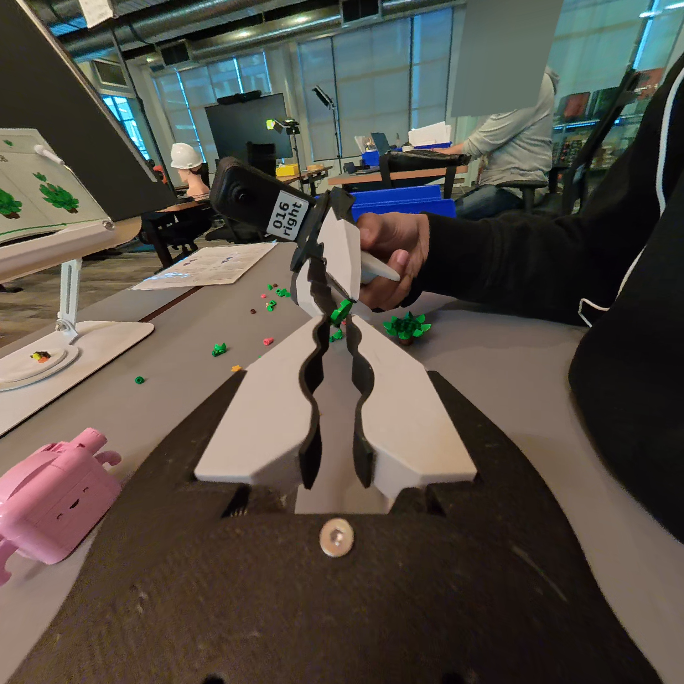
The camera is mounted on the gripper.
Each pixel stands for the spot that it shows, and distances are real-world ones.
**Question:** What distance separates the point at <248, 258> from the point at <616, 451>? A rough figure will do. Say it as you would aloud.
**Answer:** twenty-seven inches

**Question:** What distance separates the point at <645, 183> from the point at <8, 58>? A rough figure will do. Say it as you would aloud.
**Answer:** twenty-four inches

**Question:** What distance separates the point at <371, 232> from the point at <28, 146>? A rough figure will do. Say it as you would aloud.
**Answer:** fourteen inches

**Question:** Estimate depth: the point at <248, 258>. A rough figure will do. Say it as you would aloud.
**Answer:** twenty-six inches

